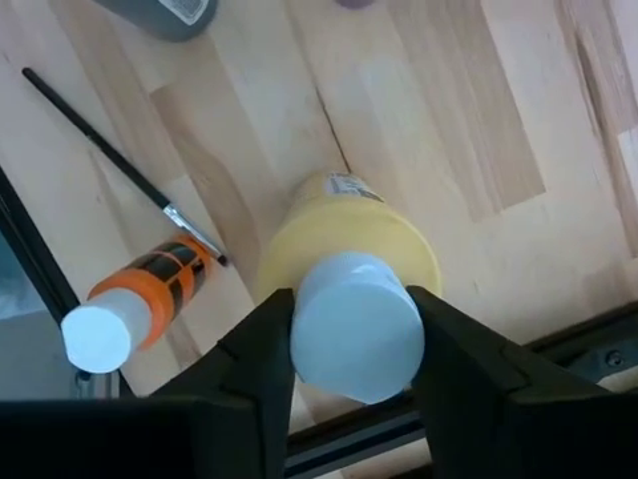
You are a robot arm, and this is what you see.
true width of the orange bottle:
3.2 cm
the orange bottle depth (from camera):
15.7 cm
